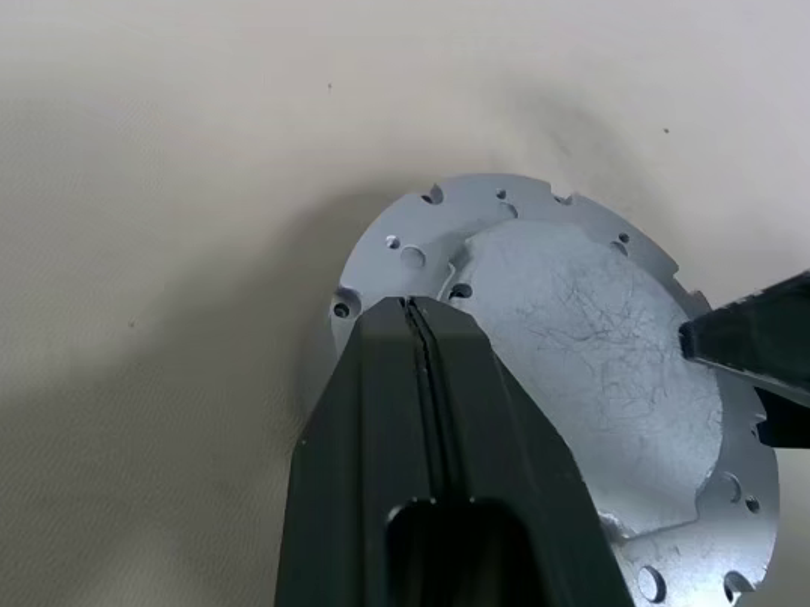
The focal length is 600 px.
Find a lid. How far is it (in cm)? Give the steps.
Location: (581, 342)
Endpoints: (391, 205), (774, 545)
Span in pixels = sqrt((774 - 391)**2 + (545 - 205)**2) = 512 px
Actual span ~ 9.6 cm
Distance = focal length * actual span / span in pixels = 600 * 9.6 / 512 = 11.2 cm
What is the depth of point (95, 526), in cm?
9.8
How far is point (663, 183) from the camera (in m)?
0.21
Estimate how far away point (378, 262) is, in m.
0.11
